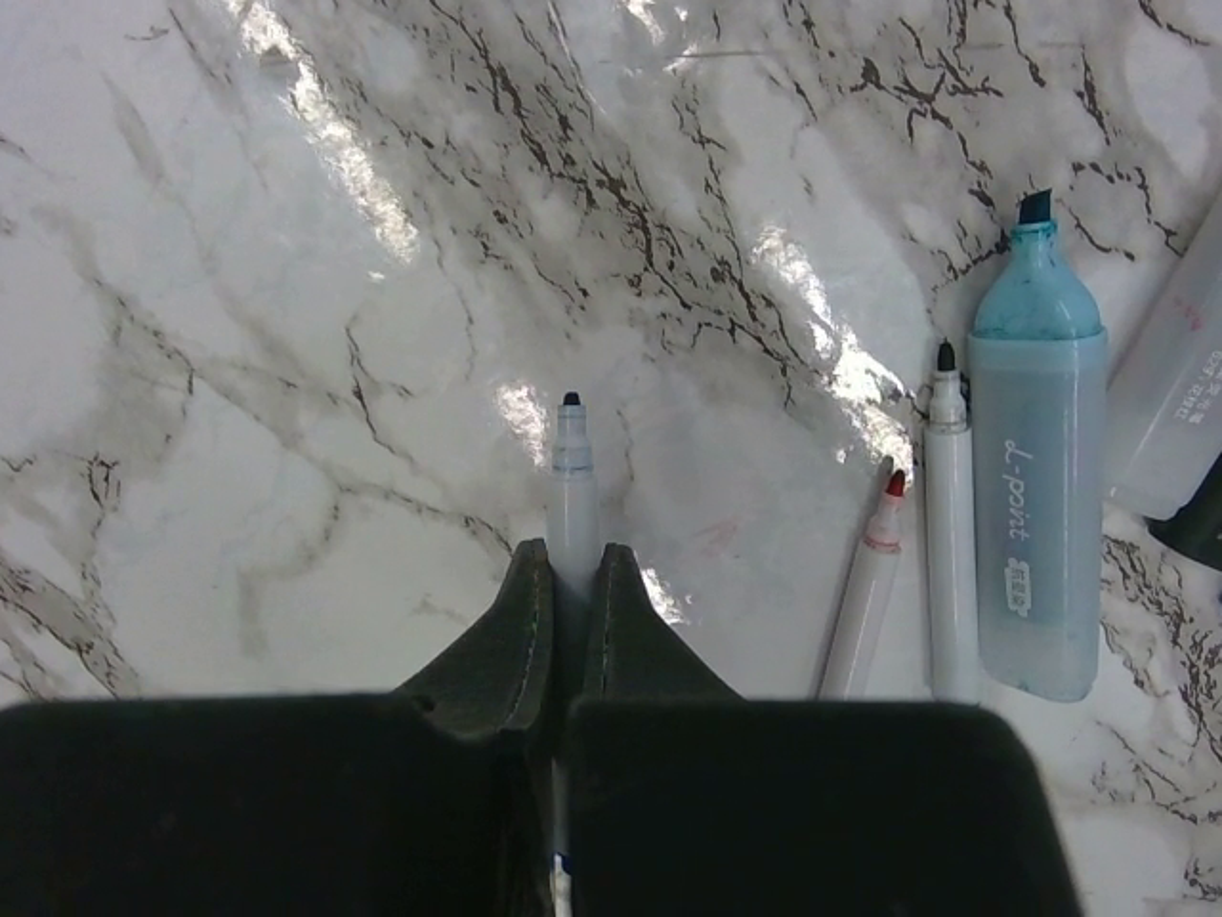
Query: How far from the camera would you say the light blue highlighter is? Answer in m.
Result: 0.13
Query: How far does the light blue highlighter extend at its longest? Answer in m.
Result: 0.10
